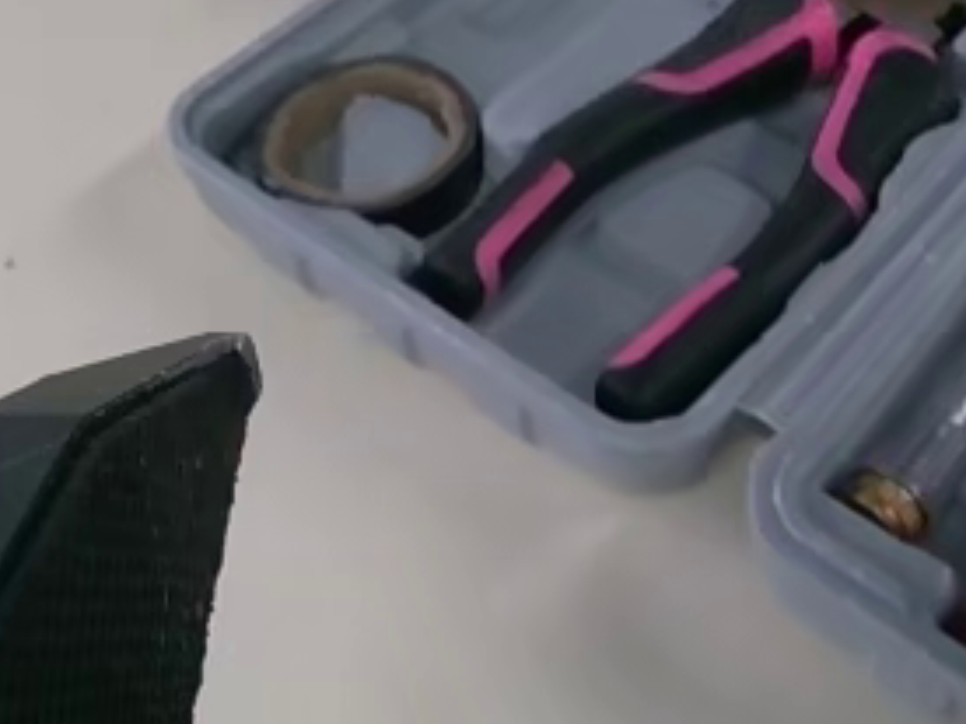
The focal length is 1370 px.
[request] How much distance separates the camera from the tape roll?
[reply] 10.3 in
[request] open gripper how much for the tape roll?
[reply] 1.6 in
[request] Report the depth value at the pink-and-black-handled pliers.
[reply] 10.4 in
